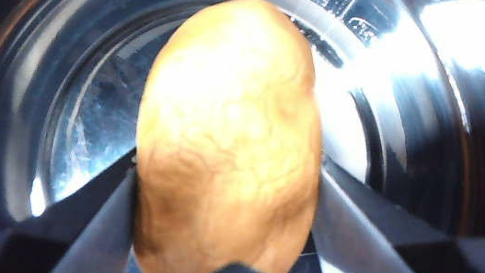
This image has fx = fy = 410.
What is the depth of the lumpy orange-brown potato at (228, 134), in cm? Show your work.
Real size ≈ 6.3 cm
Endpoints: (226, 264), (231, 1)
Size in the image = √((231 - 226)² + (264 - 1)²) = 263 px
Distance from the camera = focal length · real size / size in the image = 410 · 6.3 / 263 = 9.8 cm
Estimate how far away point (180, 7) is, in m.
0.17
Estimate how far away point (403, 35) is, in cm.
14.2
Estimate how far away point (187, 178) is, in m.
0.09
